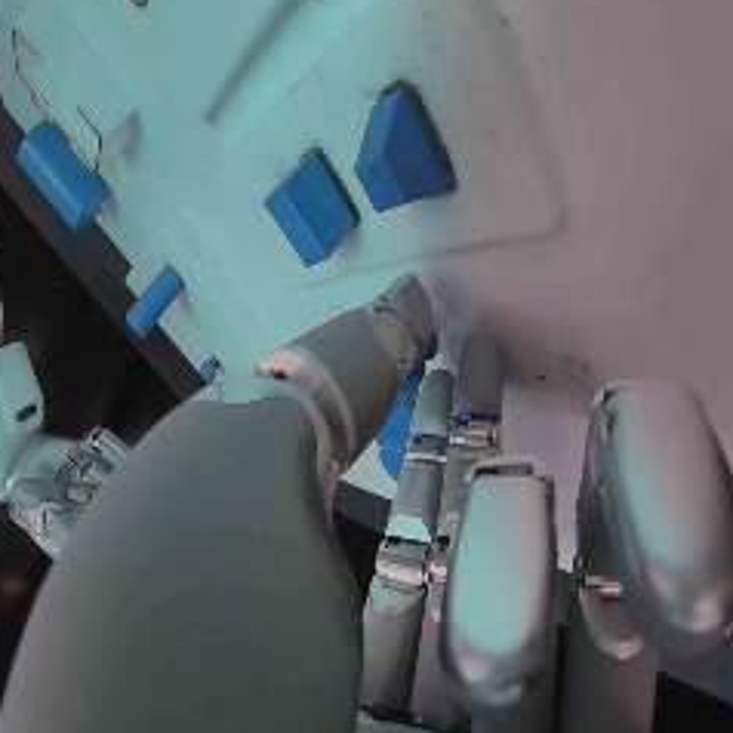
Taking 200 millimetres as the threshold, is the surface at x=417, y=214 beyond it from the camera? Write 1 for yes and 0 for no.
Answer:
0
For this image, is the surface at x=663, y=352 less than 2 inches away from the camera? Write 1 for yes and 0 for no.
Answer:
0
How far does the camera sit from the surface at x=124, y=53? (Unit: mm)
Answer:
140 millimetres
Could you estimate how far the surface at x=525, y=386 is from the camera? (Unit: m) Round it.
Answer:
0.14 metres
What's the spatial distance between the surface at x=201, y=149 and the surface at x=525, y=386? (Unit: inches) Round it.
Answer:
6 inches
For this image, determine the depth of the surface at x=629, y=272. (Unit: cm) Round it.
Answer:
9 centimetres
